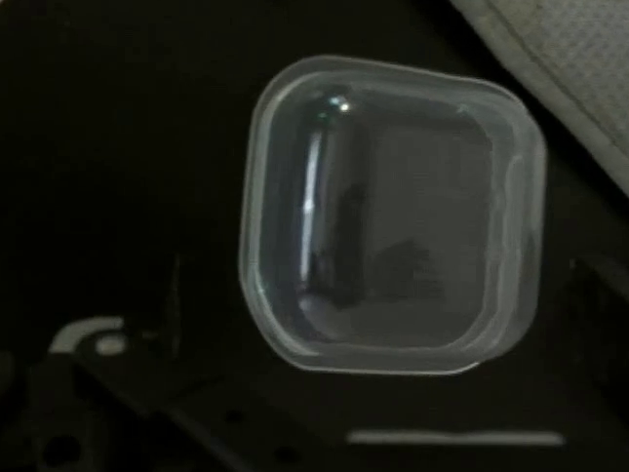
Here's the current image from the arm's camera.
[request] When you look at this picture and think about how far things are from the camera, which would you say is nearer, the black table at pixel (22, 137) or the surface at (360, 119)?
[reply] the black table at pixel (22, 137)
[request] Compare the depth of the surface at (96, 118) and the surface at (536, 337); which is closer to the camera?
[reply] the surface at (96, 118)
[request] Tell me the distance between the surface at (348, 102) and the black table at pixel (22, 137).
[reply] 3.6 in
[request] Give me the range from the camera to the surface at (400, 41).
[reply] 8.7 in
[request] what depth is the surface at (52, 75) at
[reply] 7.2 in
[request] Is the surface at (348, 102) more distant from the camera than 3.6 in? Return a boolean.
[reply] true
[request] How far away from the viewer does the surface at (45, 44) sit?
[reply] 7.1 in
